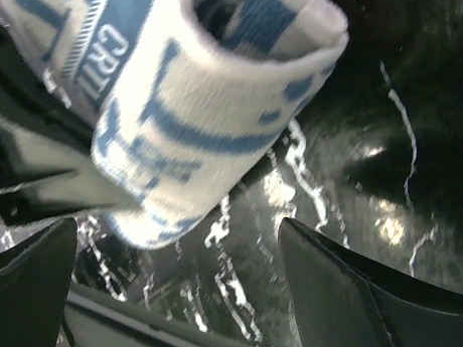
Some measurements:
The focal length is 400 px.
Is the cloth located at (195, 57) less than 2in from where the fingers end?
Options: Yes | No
No
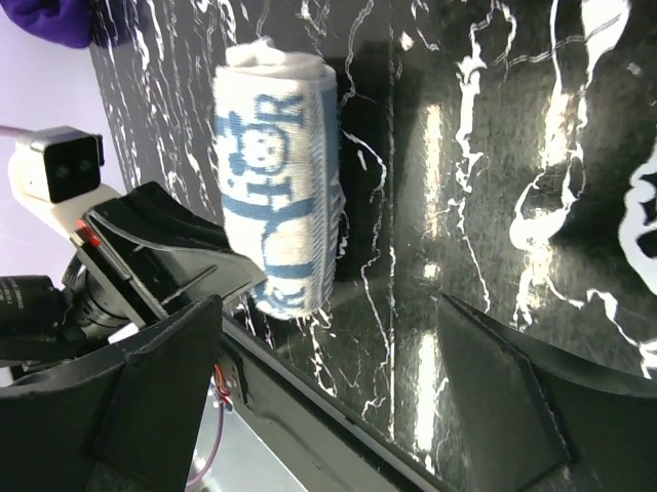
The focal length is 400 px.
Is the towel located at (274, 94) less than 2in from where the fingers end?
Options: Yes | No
No
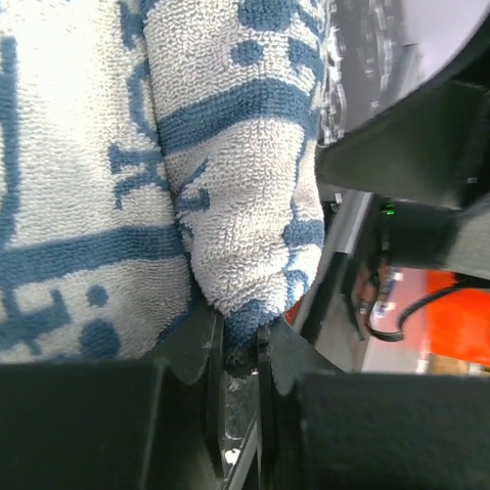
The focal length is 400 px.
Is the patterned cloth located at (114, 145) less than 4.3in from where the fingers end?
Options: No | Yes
Yes
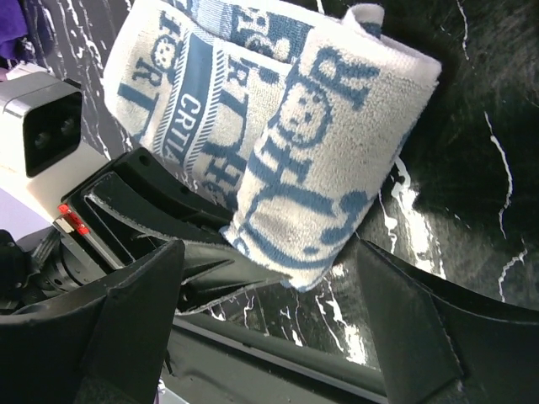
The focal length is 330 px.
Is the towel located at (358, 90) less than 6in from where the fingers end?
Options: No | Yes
Yes
